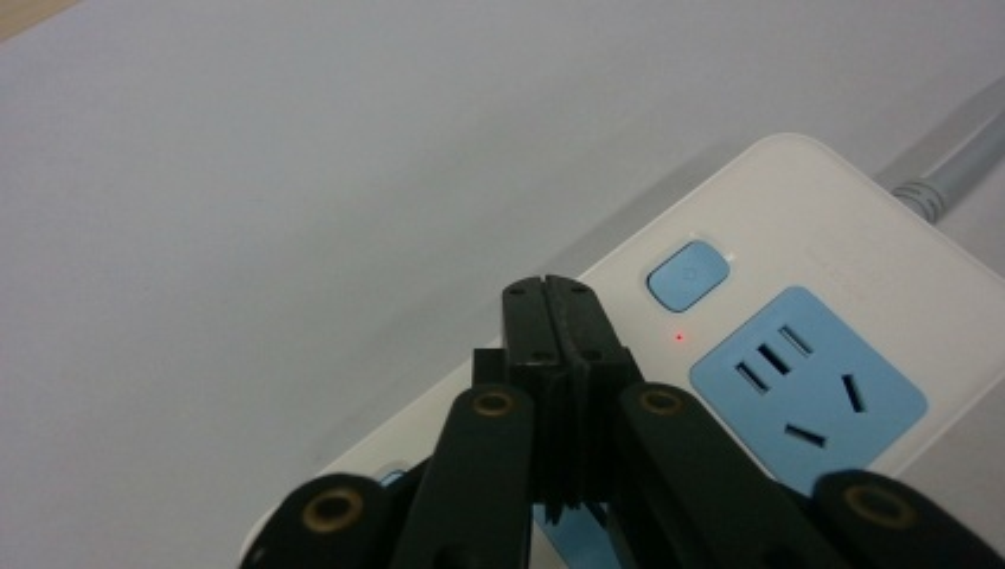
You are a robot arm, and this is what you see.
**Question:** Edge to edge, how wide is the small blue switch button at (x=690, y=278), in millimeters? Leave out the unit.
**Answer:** 12

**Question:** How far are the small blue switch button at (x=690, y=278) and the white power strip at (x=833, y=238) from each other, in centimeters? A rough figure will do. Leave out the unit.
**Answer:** 4

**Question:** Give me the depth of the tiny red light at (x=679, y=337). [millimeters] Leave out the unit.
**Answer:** 114

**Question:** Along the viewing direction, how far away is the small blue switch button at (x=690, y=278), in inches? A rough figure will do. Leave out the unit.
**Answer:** 5

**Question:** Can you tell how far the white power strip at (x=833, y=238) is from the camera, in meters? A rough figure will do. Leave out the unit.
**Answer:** 0.12

